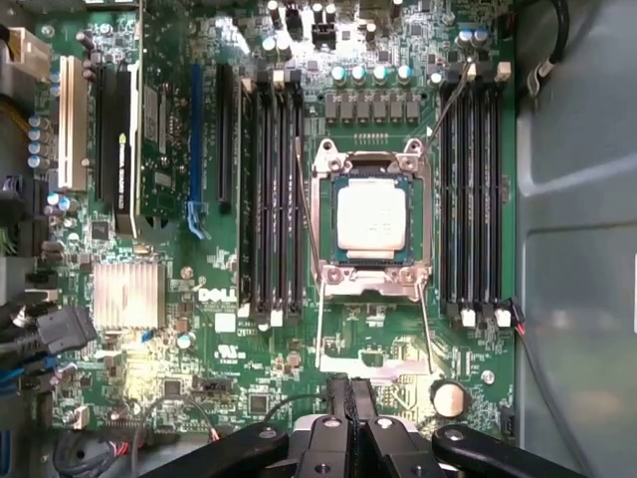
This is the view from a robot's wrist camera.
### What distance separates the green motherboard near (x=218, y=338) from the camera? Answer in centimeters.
25.9 centimeters

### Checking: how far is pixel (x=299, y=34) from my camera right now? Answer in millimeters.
257 millimeters

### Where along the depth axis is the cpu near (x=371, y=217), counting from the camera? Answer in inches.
9.6 inches

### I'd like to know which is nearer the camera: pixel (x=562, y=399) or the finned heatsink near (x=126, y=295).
Pixel (x=562, y=399)

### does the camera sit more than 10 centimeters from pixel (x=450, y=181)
Yes

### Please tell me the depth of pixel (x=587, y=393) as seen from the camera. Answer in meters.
0.170 meters

